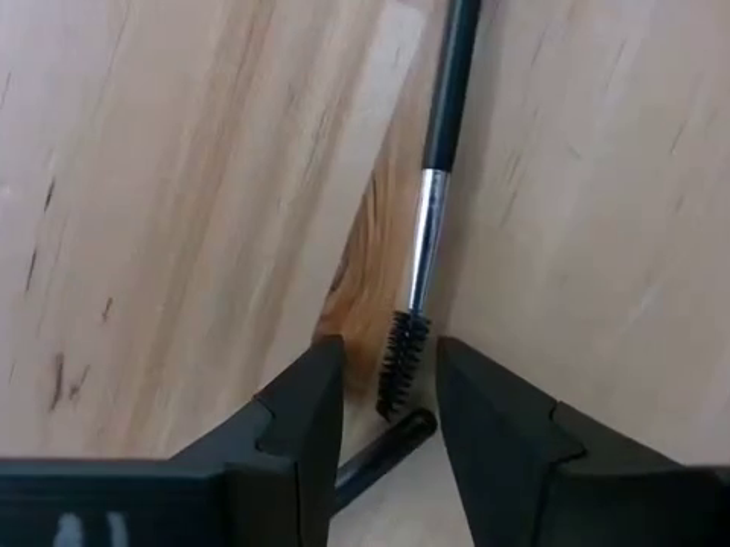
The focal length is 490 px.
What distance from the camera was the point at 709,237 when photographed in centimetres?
10.9

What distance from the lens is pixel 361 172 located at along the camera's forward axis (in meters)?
0.106

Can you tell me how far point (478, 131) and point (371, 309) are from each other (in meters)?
0.044

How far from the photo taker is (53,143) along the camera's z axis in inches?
4.06

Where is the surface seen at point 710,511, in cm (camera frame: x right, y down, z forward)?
(2.7, 1.8, 3.8)

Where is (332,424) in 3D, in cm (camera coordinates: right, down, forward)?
(-0.6, 2.7, 8.6)

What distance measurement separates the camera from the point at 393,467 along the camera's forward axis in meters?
0.111

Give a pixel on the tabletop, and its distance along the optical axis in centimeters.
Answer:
(137, 198), 10.5 centimeters

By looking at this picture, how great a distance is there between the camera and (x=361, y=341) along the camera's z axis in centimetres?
11.0

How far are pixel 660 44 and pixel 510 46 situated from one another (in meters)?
0.032

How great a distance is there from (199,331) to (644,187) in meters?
0.102

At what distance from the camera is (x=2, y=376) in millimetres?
108

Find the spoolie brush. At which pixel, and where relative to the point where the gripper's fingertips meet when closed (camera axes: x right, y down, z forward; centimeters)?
(425, 228), offset (0.5, -3.0, -0.4)

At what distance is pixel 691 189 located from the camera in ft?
0.354

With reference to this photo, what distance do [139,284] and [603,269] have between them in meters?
0.102

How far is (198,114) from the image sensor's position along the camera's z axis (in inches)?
4.07
